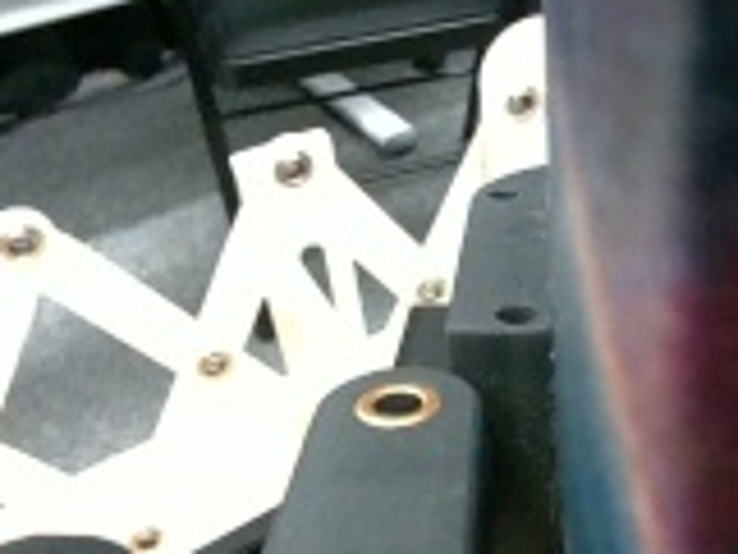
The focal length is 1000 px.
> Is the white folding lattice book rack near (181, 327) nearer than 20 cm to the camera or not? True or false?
False.
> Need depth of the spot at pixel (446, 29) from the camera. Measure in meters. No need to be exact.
1.28 m.
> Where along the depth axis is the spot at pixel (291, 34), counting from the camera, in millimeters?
1275 mm.
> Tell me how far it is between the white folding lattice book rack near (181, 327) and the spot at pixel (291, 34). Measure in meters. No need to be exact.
1.06 m.
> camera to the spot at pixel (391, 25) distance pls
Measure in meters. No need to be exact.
1.28 m.
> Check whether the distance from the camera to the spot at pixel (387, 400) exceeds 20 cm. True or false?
False.
